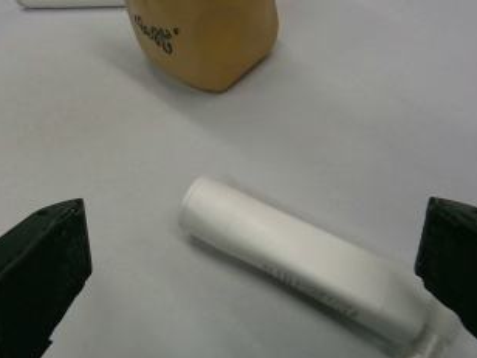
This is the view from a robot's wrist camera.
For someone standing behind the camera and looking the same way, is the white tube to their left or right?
right
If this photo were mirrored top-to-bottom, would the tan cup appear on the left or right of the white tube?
left
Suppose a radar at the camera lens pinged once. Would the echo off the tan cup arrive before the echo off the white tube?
no
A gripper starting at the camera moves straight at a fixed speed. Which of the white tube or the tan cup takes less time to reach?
the white tube
